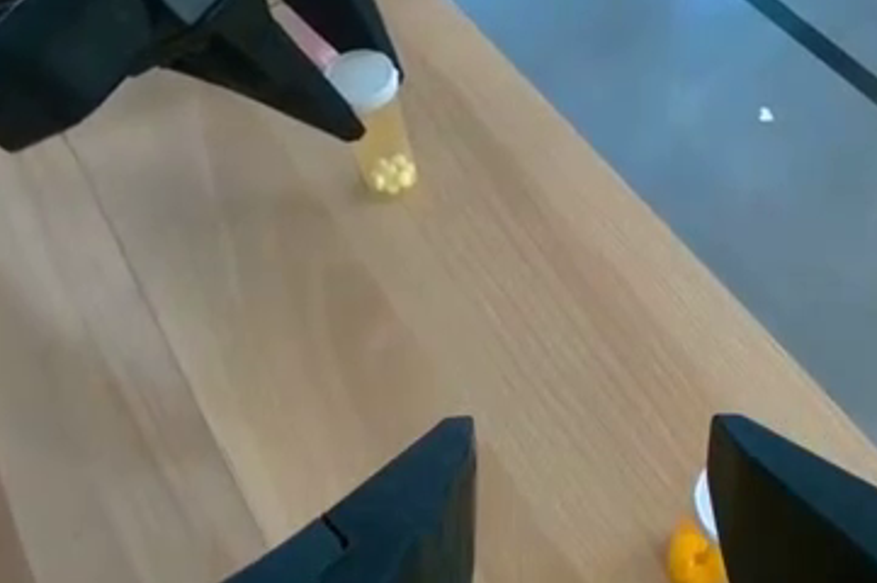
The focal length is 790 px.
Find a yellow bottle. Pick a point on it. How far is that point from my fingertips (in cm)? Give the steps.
Where the fingertips would meet: pixel (606, 446), depth ≈ 10.9 cm
Yellow bottle: pixel (360, 71), depth ≈ 29.1 cm
Ahead = object depth − fingertip depth = 29.1 − 10.9 = 18.2 cm
Right of the fingertips ≈ -7.3 cm
Down from the fingertips ≈ -10.8 cm
Distance = √(ahead² + right² + down²) = √(18.2² + (-7.3)² + (-10.8)²) = 22.4 cm
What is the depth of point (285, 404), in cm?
28.3
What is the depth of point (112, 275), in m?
0.485
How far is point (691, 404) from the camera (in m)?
0.289
